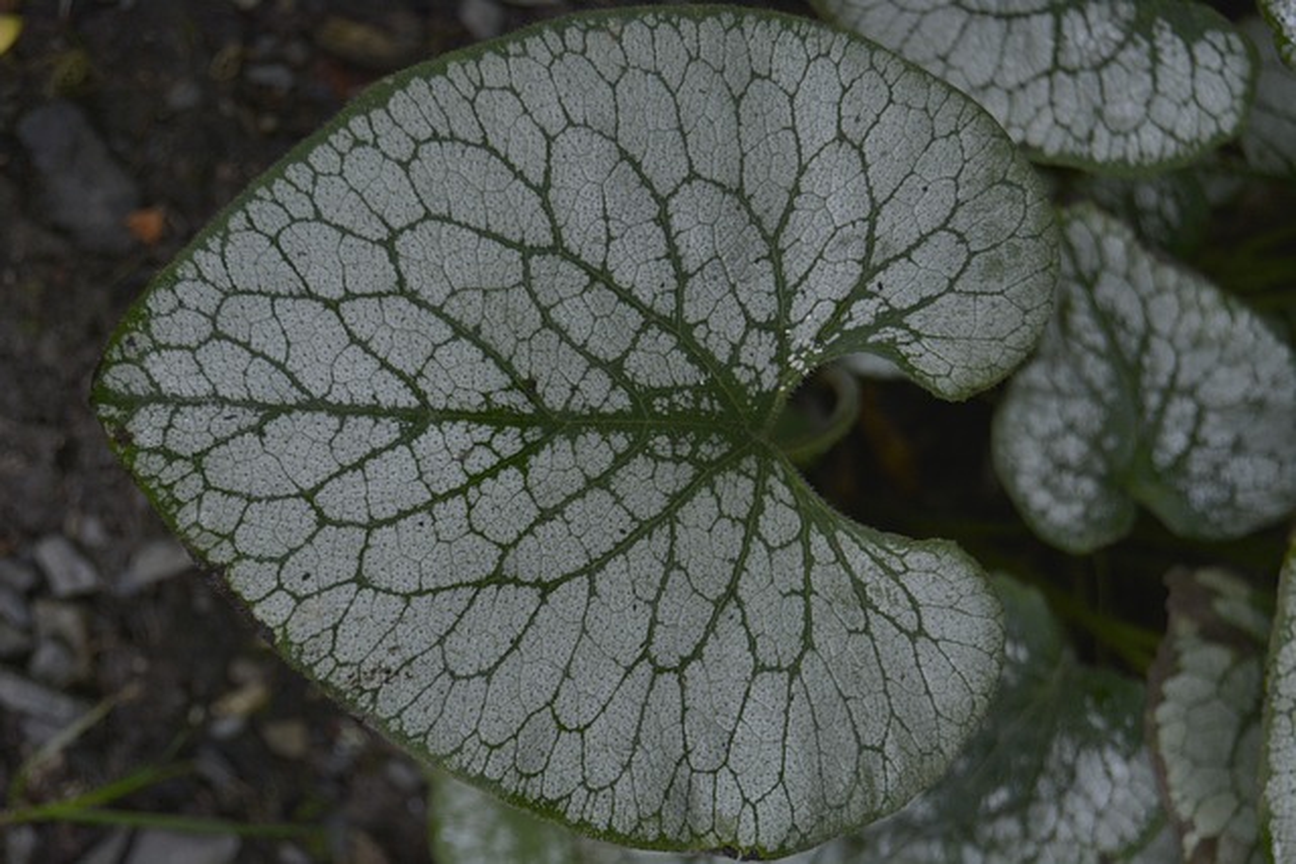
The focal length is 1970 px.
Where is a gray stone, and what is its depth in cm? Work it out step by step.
Location: (79, 179)
Endpoints: (41, 106), (120, 253)
Span in pixels = √((120 − 41)² + (253 − 106)²) = 167 px
True span ≈ 2.5 cm
Depth = focal length × true span ÷ span in pixels = 1970 × 2.5 ÷ 167 = 29.5 cm
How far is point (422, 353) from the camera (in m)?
0.22
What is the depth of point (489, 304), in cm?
21.9
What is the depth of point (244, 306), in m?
0.21
